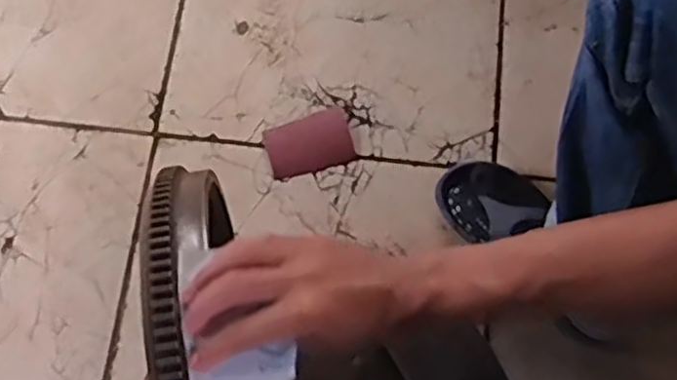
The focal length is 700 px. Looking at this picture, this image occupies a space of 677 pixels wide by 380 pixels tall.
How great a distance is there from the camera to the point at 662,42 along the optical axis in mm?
418

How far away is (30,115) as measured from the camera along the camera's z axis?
85.2cm

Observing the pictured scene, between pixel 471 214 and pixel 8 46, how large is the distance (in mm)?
600

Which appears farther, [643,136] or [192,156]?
[192,156]

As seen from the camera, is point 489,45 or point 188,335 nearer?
point 188,335

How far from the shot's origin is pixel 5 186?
0.83 m

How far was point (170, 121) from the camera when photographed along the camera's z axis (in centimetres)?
85.2

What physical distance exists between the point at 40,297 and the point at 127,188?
152 millimetres

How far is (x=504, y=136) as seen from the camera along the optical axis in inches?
33.02

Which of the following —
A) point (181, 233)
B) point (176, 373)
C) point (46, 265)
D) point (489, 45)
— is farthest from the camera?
point (489, 45)

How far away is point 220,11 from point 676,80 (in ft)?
2.02

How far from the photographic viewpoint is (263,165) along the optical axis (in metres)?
0.83

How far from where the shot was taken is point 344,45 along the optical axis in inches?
34.84

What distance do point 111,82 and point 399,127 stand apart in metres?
0.35

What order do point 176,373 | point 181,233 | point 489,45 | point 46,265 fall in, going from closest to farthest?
1. point 176,373
2. point 181,233
3. point 46,265
4. point 489,45

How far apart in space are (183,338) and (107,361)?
1.188 feet

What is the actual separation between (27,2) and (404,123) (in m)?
0.50

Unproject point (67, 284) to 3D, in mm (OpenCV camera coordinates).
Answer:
(-301, 105, 793)

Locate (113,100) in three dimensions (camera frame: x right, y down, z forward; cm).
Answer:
(-27.0, -10.7, 85.9)

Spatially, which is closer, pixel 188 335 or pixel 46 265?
pixel 188 335

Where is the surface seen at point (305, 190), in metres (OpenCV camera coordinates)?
(-0.038, 0.001, 0.825)

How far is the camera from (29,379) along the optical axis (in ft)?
2.48

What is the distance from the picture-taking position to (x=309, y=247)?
443mm
